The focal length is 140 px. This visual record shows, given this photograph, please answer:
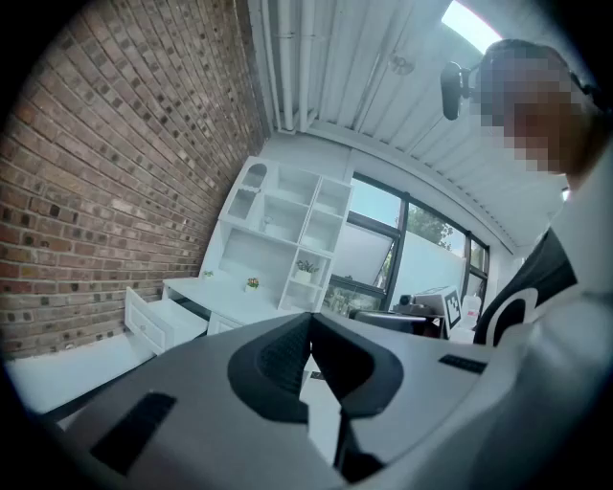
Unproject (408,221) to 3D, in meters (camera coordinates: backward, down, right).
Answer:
(-1.883, -0.352, 1.479)

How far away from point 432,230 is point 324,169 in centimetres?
194.3

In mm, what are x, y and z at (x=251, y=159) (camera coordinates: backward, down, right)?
(-1152, -782, -519)

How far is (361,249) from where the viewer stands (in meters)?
1.848

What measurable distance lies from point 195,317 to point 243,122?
1.569m

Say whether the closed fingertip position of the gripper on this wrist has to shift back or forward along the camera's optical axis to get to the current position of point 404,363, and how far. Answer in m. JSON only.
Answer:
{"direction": "back", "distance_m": 0.069}

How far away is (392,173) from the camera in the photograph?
1.716m

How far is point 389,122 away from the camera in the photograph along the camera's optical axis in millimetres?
1250

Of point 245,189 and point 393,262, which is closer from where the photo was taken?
point 245,189

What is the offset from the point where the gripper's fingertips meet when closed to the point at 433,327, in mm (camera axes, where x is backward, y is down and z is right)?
(-38, 62, 166)

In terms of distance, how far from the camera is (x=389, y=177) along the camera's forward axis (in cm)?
179.6

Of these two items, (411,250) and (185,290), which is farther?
(411,250)

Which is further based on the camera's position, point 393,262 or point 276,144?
point 393,262

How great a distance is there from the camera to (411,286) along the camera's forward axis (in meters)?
1.728

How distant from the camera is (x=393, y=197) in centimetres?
194.1

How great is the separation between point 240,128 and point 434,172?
8.085ft

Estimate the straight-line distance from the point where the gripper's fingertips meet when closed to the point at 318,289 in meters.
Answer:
1.001

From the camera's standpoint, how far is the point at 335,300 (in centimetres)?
170.9

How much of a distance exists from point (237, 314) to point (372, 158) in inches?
85.18

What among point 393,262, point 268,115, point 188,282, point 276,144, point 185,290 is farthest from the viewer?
point 393,262

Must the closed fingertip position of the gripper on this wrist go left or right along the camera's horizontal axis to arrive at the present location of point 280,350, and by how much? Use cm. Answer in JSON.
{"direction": "left", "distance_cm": 2.3}

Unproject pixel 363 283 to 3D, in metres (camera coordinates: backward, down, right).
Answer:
(-1.736, 0.490, 0.695)

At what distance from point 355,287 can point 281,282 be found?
0.959 m

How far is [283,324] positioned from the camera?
79mm

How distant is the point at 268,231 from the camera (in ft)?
4.185

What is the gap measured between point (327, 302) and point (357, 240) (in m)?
0.893

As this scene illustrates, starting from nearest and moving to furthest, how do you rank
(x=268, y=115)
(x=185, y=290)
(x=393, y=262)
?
1. (x=185, y=290)
2. (x=268, y=115)
3. (x=393, y=262)
